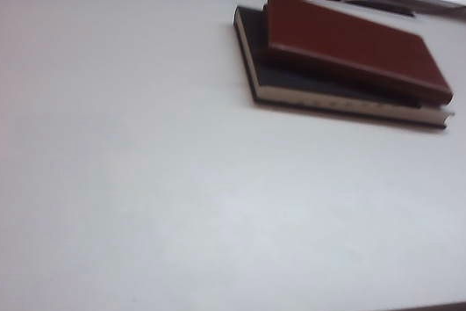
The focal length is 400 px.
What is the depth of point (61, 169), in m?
0.288
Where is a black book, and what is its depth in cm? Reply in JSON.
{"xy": [280, 85], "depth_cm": 40.7}
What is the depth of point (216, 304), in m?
0.249
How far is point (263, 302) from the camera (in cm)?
25.9
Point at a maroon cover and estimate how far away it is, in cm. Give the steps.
Position in the image: (313, 37)
Edge pixels: (267, 25), (440, 71)
Apparent size = sqrt((440 - 267)^2 + (71 - 25)^2) = 179 px
Real size: about 21.5 cm
Distance from the camera = focal length * real size / apparent size = 400 * 21.5 / 179 = 48.0 cm
